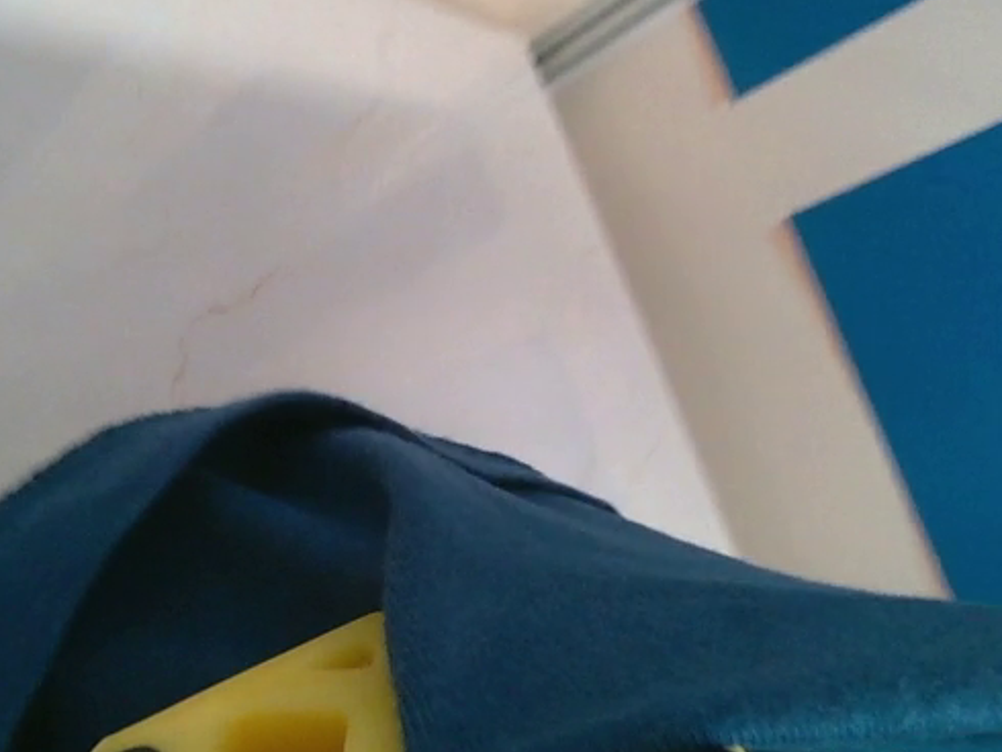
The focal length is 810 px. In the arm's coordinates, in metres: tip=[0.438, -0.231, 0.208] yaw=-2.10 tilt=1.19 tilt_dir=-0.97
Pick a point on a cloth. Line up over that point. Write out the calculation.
Cloth: pixel (565, 628)
Spot straight below the gripper: (415, 657)
Offset right in the picture ≈ -0.003 m
Offset up in the picture ≈ -0.001 m
Picture right, in the arm's axes = (cos(yaw), sin(yaw)) = (cos(-2.10), sin(-2.10)) = (-0.505, -0.863)
Picture up, in the arm's axes = (-sin(yaw), cos(yaw)) = (0.863, -0.505)
Move = offset right · picture right + offset up · picture up = -0.003 · (-0.505, -0.863) + (-0.001) · (0.863, -0.505) = (0.001, 0.003) m
New position = tip + move = (0.438, -0.231) + (0.001, 0.003) = (0.439, -0.228) m
Distance to move = √(0.001² + 0.003²) = 0.003 m
Already lined up (within 0.02 m)? 0.003 < 0.02, so yes
